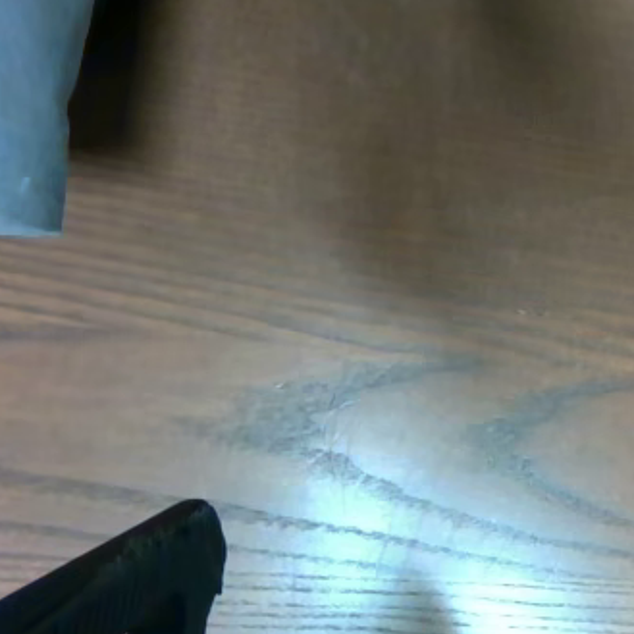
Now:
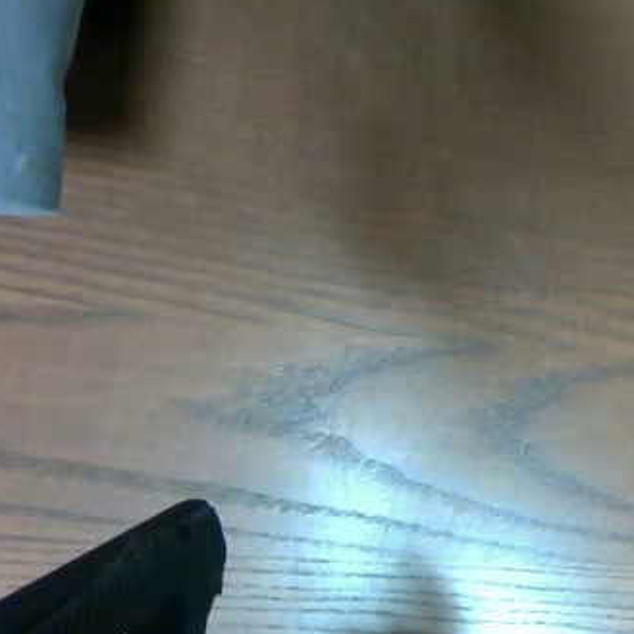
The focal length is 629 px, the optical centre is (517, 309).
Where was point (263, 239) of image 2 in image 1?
[262, 257]
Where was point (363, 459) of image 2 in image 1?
[361, 475]
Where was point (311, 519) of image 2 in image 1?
[309, 535]
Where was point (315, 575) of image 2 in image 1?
[313, 591]
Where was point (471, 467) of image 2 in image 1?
[469, 483]
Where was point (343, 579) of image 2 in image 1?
[342, 595]
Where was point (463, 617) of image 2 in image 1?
[461, 633]
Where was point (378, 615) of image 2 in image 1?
[376, 632]
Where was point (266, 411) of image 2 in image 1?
[266, 428]
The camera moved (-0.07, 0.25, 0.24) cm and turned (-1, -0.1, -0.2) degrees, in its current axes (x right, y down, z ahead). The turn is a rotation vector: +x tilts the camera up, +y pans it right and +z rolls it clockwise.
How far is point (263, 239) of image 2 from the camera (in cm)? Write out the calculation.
In image 1: (262, 257)
Lens distortion: small
Corrected for the turn = (262, 257) rotated by (1, 0.1, 0.2) degrees = (263, 245)
Parallax in y = 245 - 239 = 6 px, too small to triangulate
Depth ~ 26.2 cm
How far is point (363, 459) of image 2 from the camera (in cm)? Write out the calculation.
In image 1: (361, 475)
Lens distortion: small
Corrected for the turn = (361, 475) rotated by (1, 0.1, 0.2) degrees = (362, 463)
Parallax in y = 463 - 459 = 4 px, too small to triangulate
Depth ~ 27.0 cm
